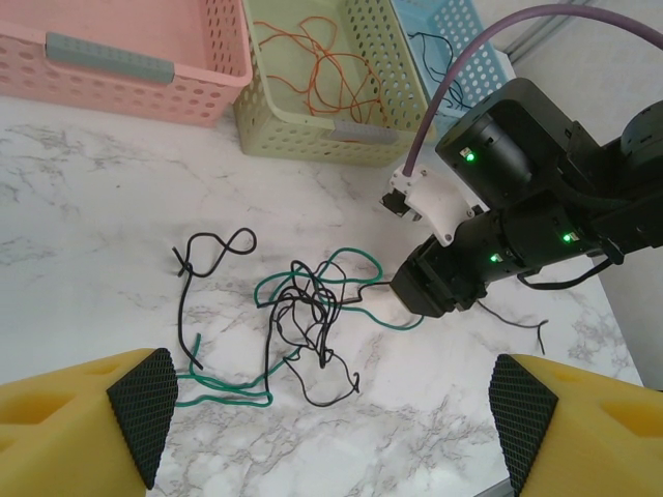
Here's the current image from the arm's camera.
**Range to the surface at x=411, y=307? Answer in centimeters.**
38.3 centimeters.

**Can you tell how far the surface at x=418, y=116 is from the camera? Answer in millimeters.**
471 millimeters.

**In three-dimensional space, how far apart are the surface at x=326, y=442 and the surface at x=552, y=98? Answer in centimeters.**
83.0 centimeters.

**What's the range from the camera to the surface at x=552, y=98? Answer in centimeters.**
83.6 centimeters.

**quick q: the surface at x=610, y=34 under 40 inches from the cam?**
Yes.

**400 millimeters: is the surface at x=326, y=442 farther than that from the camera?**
No.

